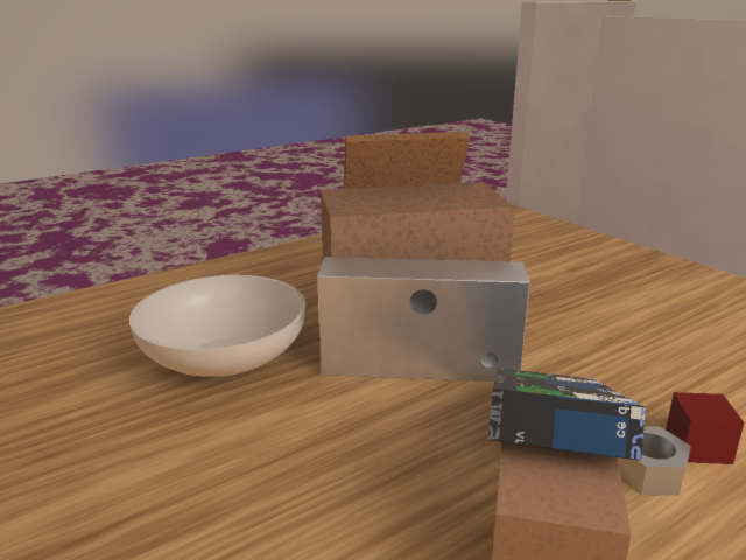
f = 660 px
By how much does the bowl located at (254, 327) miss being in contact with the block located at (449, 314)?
Roughly 0.012 m.

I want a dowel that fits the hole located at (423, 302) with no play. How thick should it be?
Roughly 0.017 m.

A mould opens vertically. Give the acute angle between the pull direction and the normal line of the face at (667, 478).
Roughly 90°.

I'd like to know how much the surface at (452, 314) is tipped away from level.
Roughly 90°.

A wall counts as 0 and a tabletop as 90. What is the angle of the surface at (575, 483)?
Roughly 90°.

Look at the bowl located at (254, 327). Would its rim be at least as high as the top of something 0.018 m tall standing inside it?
Yes.

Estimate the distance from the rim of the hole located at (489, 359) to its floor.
Roughly 0.004 m.

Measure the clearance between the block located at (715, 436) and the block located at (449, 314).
Roughly 0.086 m.

